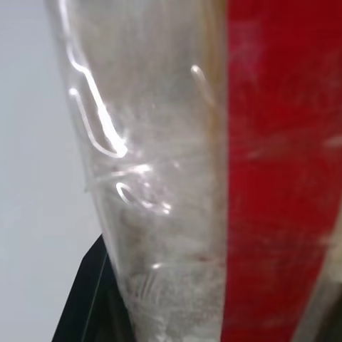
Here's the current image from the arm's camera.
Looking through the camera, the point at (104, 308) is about 2.6 inches away.
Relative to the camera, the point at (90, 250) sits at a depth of 2.9 inches.
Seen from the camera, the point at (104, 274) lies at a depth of 2.7 inches.
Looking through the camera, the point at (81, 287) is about 2.6 inches away.
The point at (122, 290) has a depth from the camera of 2.9 inches.
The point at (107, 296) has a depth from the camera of 2.6 inches.
